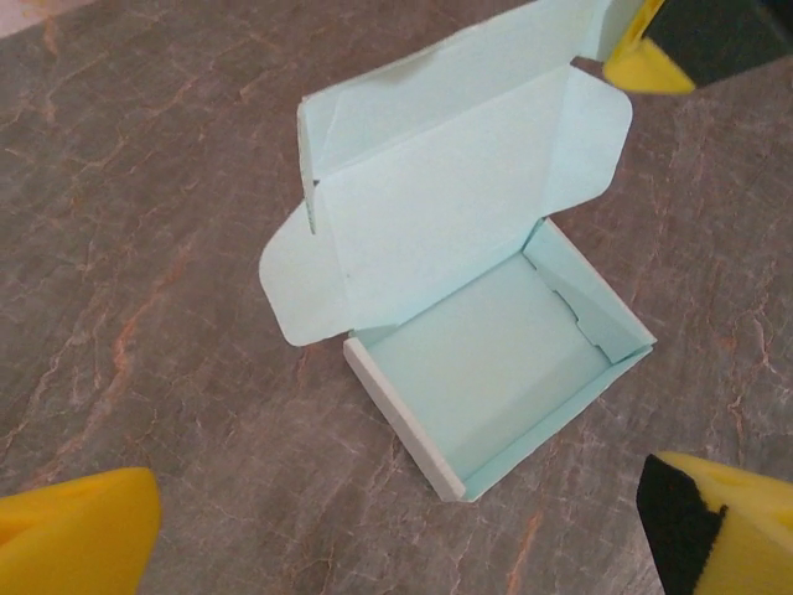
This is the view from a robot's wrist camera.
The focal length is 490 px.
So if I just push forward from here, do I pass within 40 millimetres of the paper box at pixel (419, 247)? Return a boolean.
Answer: True
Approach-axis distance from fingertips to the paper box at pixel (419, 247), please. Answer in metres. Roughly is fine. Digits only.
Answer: 0.17
